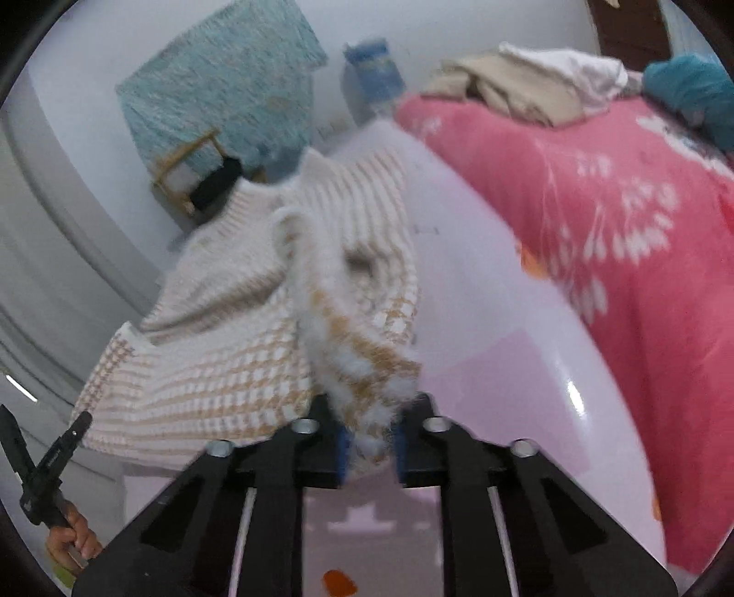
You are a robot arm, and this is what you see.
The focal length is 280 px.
please estimate depth for point [580, 179]
Tell me briefly.
18.8 cm, roughly.
how far past point [358, 527] is point [486, 107], depth-wise
Tell me briefly.
It's 21.2 cm farther away.
Can you tell how far point [597, 453] is from the camera? Tell me briefly.
Its depth is about 9.7 cm.
Compute the depth of point [173, 116] in camera coordinates. Tell me briefly.
Its depth is about 109.3 cm.
How much distance separates the camera from point [374, 532]? Tell me briefly.
About 11.8 cm from the camera.
